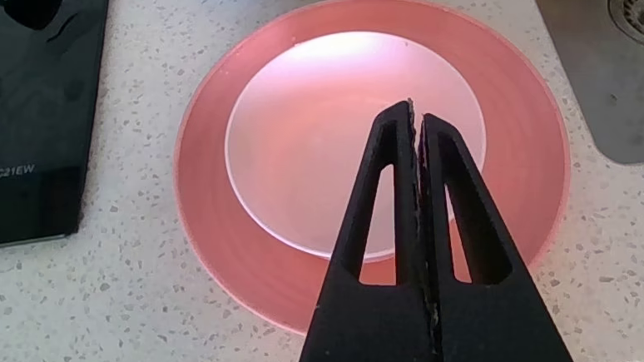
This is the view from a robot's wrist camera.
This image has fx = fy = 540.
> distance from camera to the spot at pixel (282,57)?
The spot at pixel (282,57) sits about 242 millimetres away.
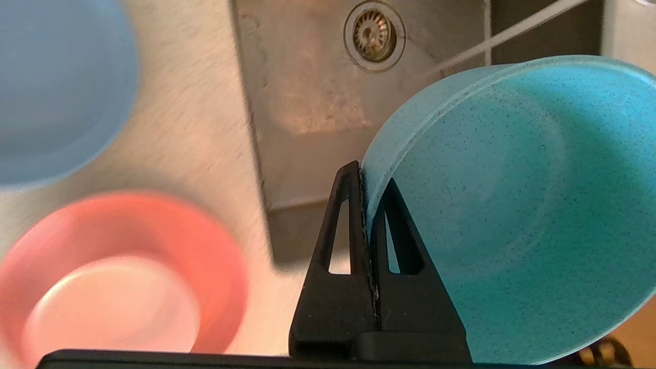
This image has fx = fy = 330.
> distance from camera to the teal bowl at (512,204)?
The teal bowl at (512,204) sits about 168 millimetres away.
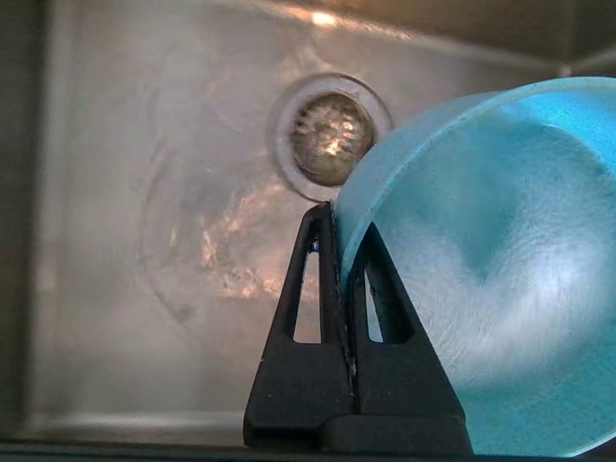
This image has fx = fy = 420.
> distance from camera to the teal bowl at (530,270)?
The teal bowl at (530,270) sits about 166 millimetres away.
